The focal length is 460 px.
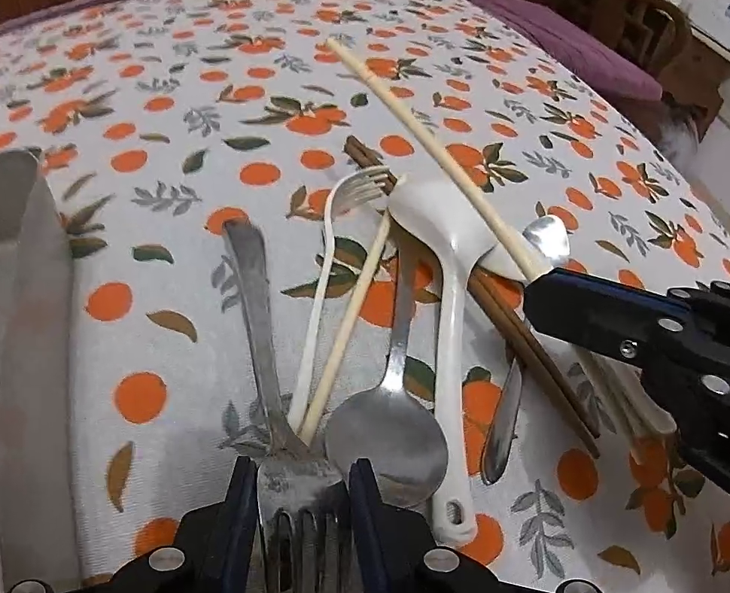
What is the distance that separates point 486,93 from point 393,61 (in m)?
0.082

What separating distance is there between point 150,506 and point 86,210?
158mm

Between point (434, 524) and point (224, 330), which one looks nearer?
point (434, 524)

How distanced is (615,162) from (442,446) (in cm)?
30.7

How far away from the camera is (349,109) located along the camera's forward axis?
0.977ft

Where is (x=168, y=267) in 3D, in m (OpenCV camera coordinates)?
(-0.086, -0.014, 0.191)

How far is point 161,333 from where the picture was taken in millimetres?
170

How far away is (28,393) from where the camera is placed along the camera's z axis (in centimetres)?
11.0

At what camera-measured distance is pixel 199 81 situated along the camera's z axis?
30.1 centimetres

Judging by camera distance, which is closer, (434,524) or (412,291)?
(434,524)

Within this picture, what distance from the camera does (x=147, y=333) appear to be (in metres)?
0.169

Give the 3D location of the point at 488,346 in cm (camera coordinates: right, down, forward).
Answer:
(5.4, 2.0, 19.4)

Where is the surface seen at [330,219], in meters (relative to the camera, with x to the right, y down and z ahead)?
(-0.016, -0.037, 0.217)

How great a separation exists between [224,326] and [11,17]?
3.963ft

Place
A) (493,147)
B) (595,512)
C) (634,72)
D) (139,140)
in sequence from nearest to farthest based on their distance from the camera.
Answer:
(595,512), (139,140), (493,147), (634,72)

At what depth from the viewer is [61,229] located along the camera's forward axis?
16.9 cm

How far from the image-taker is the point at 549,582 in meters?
0.136

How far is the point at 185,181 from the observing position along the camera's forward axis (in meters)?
0.228

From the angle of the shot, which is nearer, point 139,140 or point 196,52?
point 139,140

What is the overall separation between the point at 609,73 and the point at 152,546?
1118mm

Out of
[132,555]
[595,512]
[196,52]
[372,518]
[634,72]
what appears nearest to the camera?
[372,518]

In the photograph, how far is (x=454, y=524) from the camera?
5.45 inches

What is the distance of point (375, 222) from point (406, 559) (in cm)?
17.4
